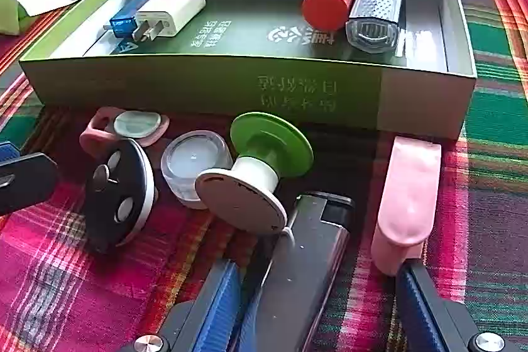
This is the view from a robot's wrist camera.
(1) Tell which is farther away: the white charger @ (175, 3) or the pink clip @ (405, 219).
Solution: The white charger
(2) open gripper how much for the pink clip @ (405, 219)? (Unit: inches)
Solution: 0.7 inches
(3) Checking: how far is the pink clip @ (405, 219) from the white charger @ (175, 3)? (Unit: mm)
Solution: 199 millimetres
